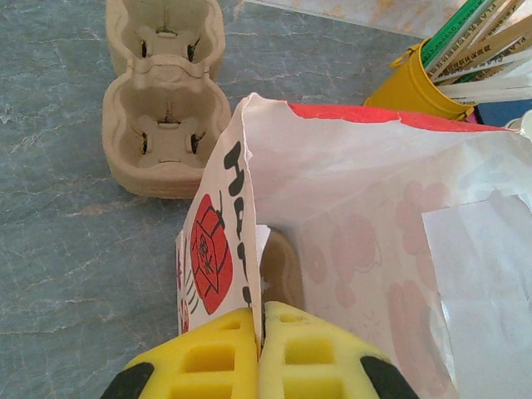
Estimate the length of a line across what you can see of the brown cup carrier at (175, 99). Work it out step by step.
True span ≈ 10.2 cm
Opposite edges: (104, 99), (226, 99)
Apparent span = 226 - 104 = 122 px
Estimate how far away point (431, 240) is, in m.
0.169
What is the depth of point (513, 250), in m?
0.140
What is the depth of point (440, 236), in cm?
16.5
